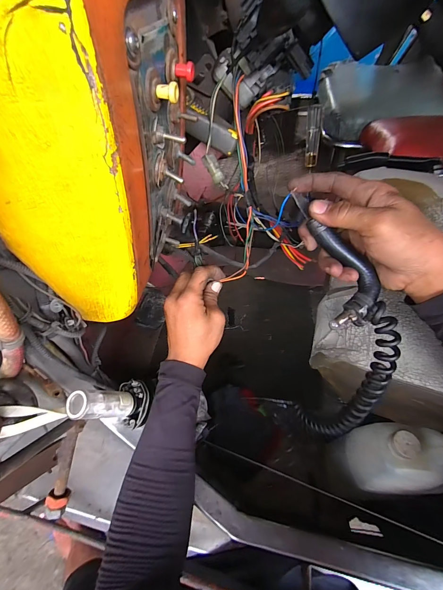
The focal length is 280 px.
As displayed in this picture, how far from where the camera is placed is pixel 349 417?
33.1cm

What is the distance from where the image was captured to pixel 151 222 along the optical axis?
26.6 cm

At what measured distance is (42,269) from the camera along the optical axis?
0.905 ft

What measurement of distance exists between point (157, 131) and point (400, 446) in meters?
0.433

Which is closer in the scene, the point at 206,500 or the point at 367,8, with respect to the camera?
the point at 367,8

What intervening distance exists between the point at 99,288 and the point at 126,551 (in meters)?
0.260

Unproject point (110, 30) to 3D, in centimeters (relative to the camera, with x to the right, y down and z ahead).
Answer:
(-5.6, -13.4, 14.2)

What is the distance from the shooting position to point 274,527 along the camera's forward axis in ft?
1.105

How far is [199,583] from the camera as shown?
1.443 ft

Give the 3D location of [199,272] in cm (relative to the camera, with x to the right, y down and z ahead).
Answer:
(-2.8, -2.9, 36.3)

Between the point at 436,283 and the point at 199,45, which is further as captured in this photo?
the point at 199,45

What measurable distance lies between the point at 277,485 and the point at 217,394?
0.664 ft

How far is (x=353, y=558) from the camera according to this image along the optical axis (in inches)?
12.40

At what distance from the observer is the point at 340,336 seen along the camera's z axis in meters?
0.373

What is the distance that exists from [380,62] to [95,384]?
169.1cm

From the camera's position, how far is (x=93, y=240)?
227mm

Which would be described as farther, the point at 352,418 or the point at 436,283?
the point at 352,418

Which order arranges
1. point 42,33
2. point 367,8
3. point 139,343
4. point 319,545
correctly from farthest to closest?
1. point 139,343
2. point 319,545
3. point 367,8
4. point 42,33

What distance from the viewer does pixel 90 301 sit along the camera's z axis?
0.305 meters

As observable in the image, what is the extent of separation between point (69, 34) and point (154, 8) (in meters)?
0.103

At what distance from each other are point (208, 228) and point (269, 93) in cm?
74.3

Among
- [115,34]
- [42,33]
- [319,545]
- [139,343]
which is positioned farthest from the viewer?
[139,343]

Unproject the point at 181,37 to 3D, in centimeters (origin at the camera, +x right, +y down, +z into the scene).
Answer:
(-3.3, -21.4, 23.5)
